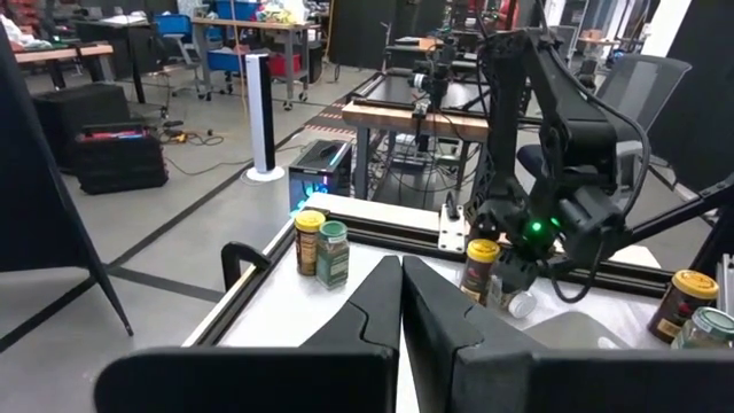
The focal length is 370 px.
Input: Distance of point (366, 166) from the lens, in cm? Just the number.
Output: 188.4
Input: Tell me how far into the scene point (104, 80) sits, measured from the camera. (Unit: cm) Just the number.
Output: 329.6
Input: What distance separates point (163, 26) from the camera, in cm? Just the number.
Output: 443.1
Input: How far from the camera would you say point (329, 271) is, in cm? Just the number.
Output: 60.6
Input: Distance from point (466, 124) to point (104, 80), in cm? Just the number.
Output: 335.7
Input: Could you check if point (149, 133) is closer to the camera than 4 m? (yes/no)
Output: yes
